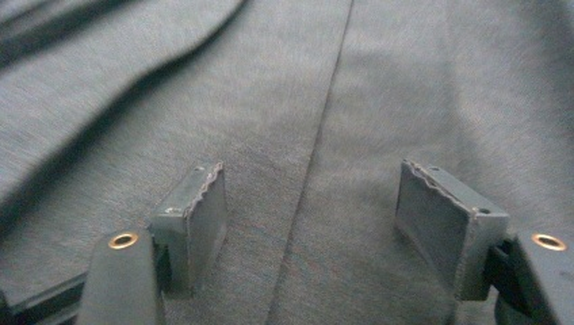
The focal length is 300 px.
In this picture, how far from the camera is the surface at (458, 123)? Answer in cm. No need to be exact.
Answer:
15
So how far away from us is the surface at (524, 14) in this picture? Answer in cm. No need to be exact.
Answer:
18
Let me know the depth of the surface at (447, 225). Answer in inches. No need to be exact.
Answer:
3
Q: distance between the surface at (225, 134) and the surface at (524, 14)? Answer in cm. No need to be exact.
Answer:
20
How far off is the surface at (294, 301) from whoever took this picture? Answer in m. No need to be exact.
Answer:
0.09
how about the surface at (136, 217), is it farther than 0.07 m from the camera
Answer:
Yes.
